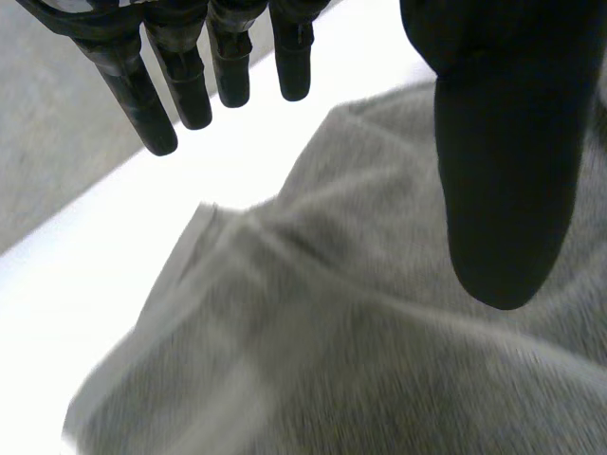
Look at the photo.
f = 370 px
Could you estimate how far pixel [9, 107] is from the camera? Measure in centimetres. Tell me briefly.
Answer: Depth: 57.8 centimetres.
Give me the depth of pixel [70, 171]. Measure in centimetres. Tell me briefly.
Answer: 65.4 centimetres.
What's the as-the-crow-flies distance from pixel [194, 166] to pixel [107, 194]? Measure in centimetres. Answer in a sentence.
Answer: I get 18.9 centimetres.
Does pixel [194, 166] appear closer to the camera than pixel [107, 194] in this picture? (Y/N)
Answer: Y
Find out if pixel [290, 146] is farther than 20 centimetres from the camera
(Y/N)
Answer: Y
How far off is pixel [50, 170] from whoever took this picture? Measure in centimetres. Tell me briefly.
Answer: Maybe 63.7 centimetres.
